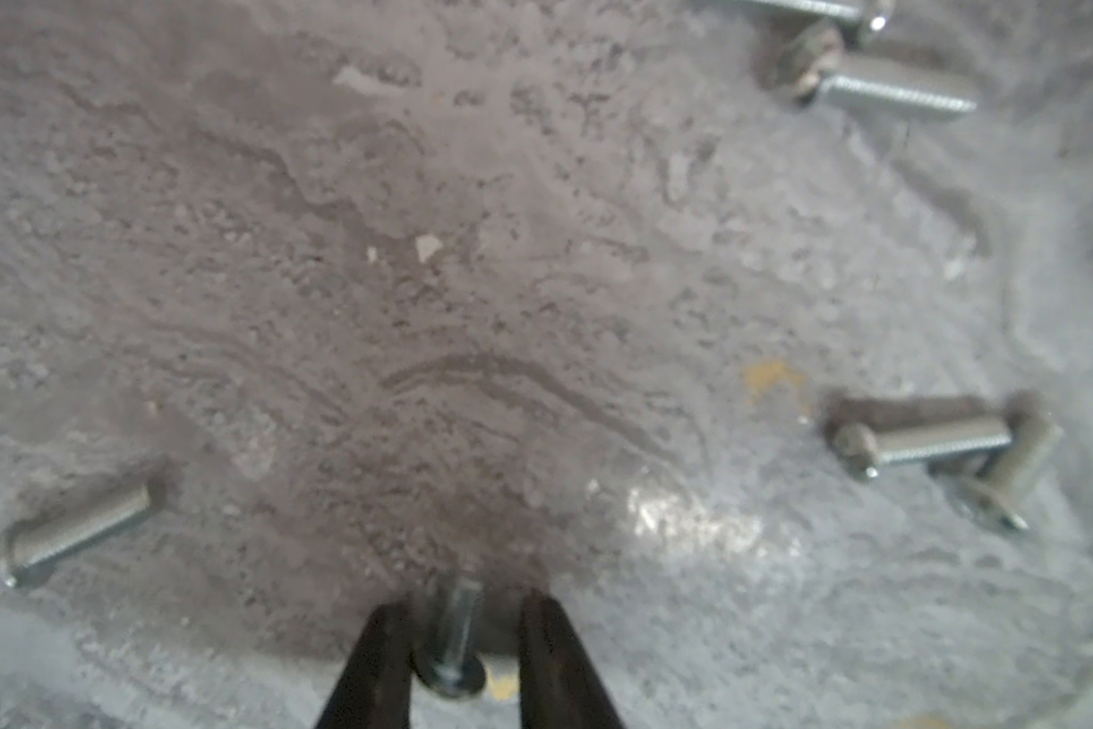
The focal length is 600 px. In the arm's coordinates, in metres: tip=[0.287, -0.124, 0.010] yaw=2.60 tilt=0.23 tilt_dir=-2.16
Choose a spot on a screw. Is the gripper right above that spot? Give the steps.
Screw: pixel (866, 449)
Spot straight below the gripper: (466, 622)
Error right in the image: about 0.054 m
Error up in the image: about 0.032 m
Image right, in the arm's axes = (cos(yaw), sin(yaw)) = (cos(2.60), sin(2.60)) = (-0.857, 0.516)
Image up, in the arm's axes = (-sin(yaw), cos(yaw)) = (-0.516, -0.857)
Move = error right * image right + error up * image up = 0.054 * (-0.857, 0.516) + 0.032 * (-0.516, -0.857) = (-0.063, 0.000) m
New position = tip + move = (0.287, -0.124) + (-0.063, 0.000) = (0.224, -0.124) m
Distance to move = sqrt((-0.063)^2 + 0.000^2) = 0.063 m
Lined up (within 0.02 m)? 0.063 >= 0.02, so no
